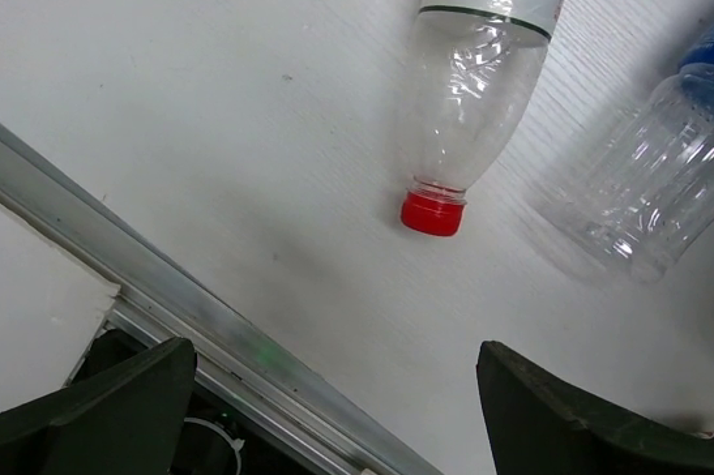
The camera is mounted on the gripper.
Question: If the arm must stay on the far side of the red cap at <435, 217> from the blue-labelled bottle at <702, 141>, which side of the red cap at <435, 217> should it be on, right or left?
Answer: left

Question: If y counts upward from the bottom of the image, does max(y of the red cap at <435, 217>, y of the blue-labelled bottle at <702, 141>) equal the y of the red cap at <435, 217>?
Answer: no

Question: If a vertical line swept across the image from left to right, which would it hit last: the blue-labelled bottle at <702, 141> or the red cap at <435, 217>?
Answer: the blue-labelled bottle

